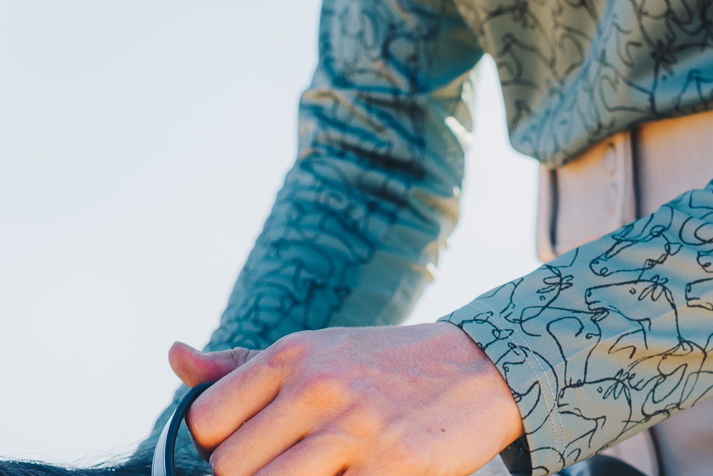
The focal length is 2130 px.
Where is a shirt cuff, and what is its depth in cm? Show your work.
Pixel: (533, 387)
Endpoints: (482, 296), (575, 460)
Span in pixels = √((575 - 482)² + (460 - 296)²) = 189 px
True span ≈ 9.5 cm
Distance from the camera = focal length · true span / span in pixels = 2130 · 9.5 / 189 = 107.1 cm
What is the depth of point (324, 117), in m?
1.654
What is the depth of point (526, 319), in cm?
107.4
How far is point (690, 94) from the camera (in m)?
1.338
